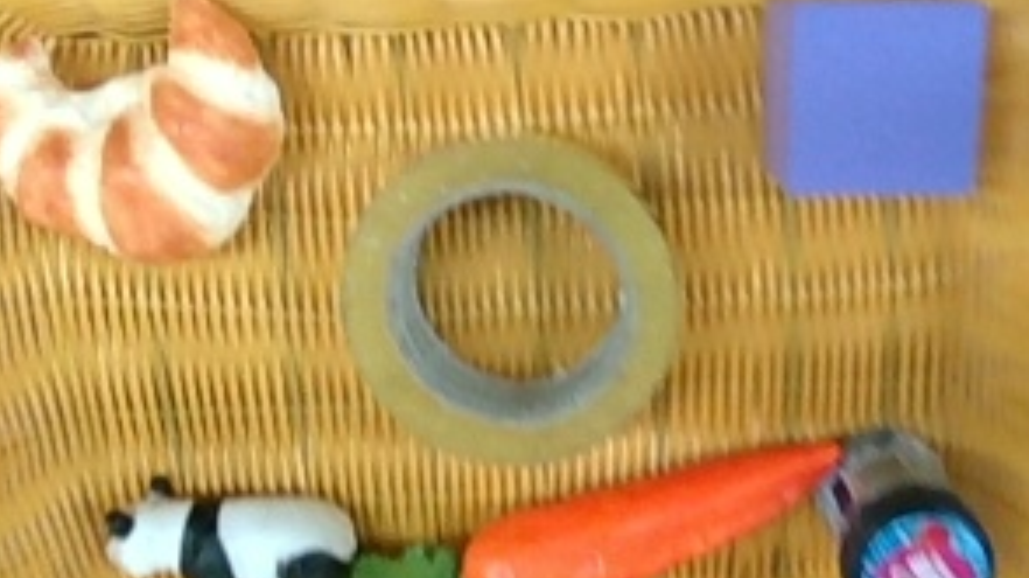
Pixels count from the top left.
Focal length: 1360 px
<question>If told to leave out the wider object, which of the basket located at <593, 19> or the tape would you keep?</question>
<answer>The tape.</answer>
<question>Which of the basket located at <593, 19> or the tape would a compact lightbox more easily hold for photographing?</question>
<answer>The tape.</answer>
